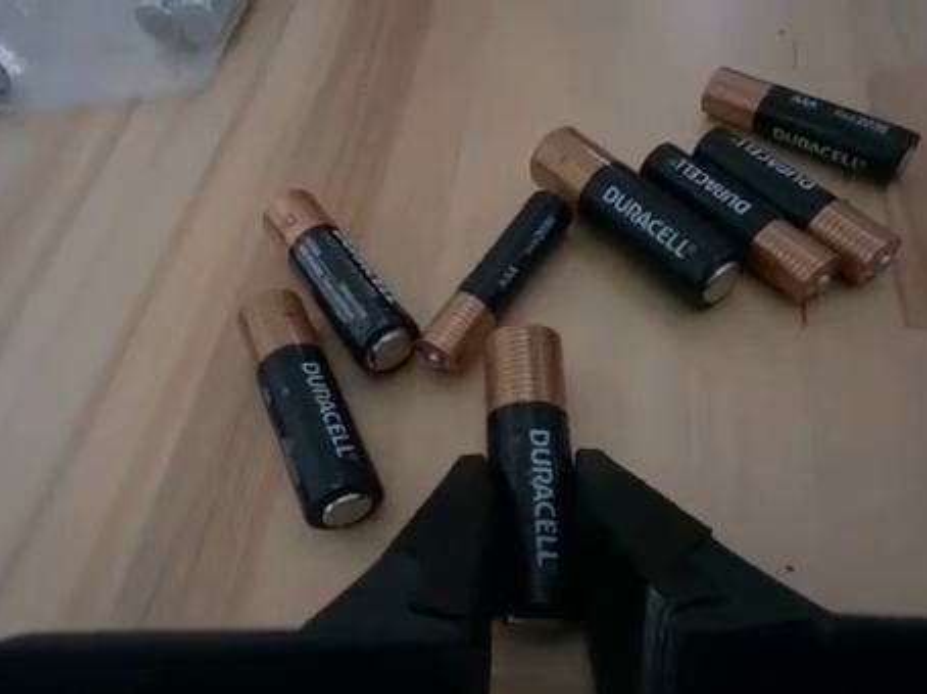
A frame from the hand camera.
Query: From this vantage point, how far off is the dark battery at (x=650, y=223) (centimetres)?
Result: roughly 12.0 centimeters
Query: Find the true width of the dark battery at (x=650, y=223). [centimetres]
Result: roughly 1.1 centimeters
